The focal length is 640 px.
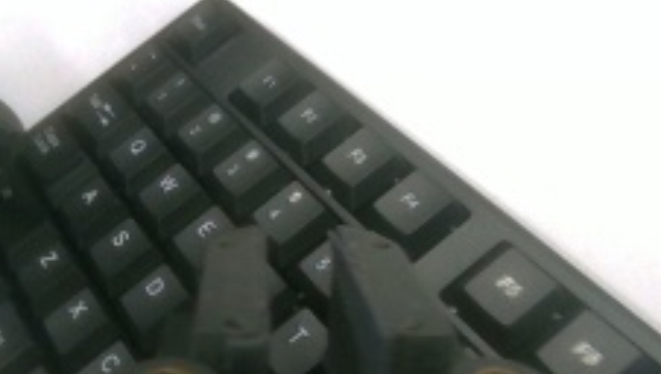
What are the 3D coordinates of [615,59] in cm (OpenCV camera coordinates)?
(7.8, -3.5, 19.3)

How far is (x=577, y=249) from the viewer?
0.531 ft

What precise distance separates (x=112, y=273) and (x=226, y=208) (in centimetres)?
3.3

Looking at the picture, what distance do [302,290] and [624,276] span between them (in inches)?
2.97

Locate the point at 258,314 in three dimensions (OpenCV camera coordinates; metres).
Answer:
(-0.009, 0.016, 0.079)

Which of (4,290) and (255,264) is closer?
(255,264)

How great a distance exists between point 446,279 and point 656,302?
0.050 meters

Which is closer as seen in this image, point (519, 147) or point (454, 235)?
point (454, 235)

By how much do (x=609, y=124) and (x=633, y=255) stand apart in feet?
0.129

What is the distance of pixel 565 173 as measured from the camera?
0.174 metres

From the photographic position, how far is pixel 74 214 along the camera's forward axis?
16.5cm

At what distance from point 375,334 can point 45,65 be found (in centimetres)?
20.1

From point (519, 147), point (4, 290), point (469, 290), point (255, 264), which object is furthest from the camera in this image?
point (519, 147)

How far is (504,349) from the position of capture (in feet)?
0.428

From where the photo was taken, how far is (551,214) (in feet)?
0.552

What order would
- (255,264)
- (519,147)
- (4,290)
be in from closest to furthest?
(255,264), (4,290), (519,147)

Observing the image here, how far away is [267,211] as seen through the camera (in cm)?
15.4

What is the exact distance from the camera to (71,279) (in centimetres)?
15.4

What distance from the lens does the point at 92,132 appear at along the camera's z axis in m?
0.181

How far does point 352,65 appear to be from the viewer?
0.680 feet

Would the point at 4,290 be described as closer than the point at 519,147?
Yes

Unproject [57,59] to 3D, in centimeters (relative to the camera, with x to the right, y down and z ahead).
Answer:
(-10.3, -4.8, 23.2)

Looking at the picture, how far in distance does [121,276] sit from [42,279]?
0.023 meters
